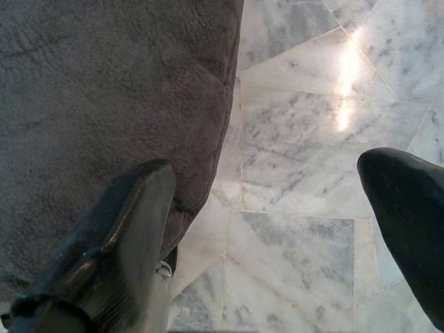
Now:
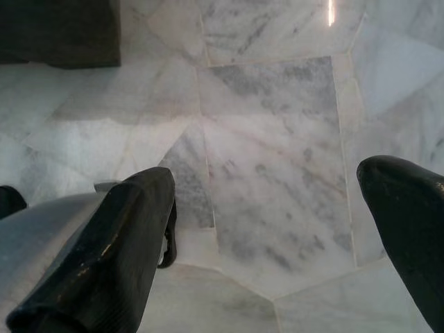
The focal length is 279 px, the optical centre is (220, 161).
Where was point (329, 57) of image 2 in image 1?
[352, 221]
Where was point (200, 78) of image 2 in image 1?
[231, 220]
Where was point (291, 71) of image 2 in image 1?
[315, 228]
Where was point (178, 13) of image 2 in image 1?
[223, 157]
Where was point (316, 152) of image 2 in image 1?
[328, 311]
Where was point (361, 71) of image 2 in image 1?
[380, 238]
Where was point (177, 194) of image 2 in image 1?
[186, 332]
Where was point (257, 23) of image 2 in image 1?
[292, 179]
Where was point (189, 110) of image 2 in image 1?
[214, 249]
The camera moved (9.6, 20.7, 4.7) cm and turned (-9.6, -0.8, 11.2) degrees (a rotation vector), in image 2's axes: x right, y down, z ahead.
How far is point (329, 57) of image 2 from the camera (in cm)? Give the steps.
In image 1: (352, 221)
Lens distortion: small
Without the rotation = (352, 221) rotated by (9.6, 0.8, -11.2) degrees = (359, 147)
Shift in y = 147 - 57 = 90 px
Pixels from centre = 147 - 161 = -14 px
Depth = (focal length * move down - pixels from centre * move ahead) / shift = (279 * 20.7 - (-14) * 4.7) / 90 = (5775.3 - (-65.8)) / 90 = 5841.1 / 90 = 64.9 cm
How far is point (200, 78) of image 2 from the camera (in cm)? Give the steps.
In image 1: (231, 220)
Lens distortion: small
Without the rotation = (231, 220) rotated by (9.6, 0.8, -11.2) degrees = (241, 169)
Shift in y = 169 - 78 = 91 px
Pixels from centre = 169 - 161 = 8 px
Depth = (focal length * move down - pixels from centre * move ahead) / shift = (279 * 20.7 - 8 * 4.7) / 91 = (5775.3 - 37.6) / 91 = 5737.7 / 91 = 63.1 cm
